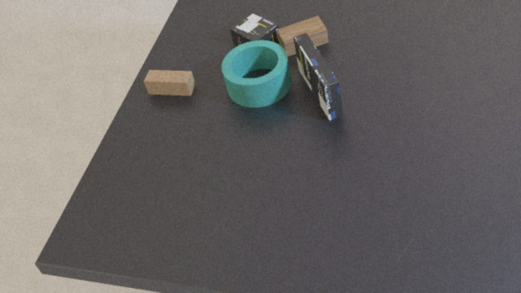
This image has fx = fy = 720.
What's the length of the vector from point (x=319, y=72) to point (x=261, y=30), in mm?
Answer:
192
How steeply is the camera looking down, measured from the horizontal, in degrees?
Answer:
46
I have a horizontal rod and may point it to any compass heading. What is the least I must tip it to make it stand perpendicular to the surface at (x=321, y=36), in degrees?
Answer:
1
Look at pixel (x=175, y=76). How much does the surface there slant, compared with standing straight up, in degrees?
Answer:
90
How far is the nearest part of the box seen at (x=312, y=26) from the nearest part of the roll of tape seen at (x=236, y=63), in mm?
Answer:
22
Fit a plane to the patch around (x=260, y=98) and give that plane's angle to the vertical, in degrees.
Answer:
0
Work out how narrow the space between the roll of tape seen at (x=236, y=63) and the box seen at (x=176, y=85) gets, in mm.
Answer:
57
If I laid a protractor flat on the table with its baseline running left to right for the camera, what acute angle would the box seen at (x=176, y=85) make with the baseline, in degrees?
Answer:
14
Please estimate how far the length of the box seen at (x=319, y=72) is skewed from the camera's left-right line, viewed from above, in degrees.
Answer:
71
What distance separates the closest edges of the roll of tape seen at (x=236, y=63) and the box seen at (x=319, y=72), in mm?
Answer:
16
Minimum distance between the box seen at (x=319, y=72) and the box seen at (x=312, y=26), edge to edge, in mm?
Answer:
41
